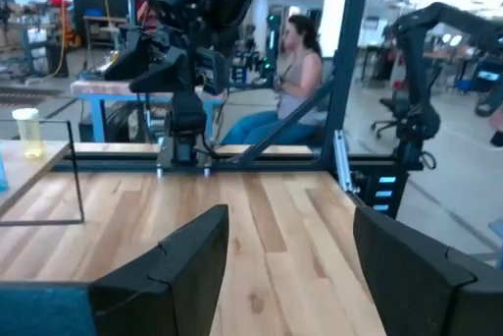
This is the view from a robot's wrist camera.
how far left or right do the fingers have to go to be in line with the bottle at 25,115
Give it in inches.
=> left by 12.6 inches
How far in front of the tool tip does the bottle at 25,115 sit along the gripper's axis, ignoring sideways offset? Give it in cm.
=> approx. 30.0 centimetres
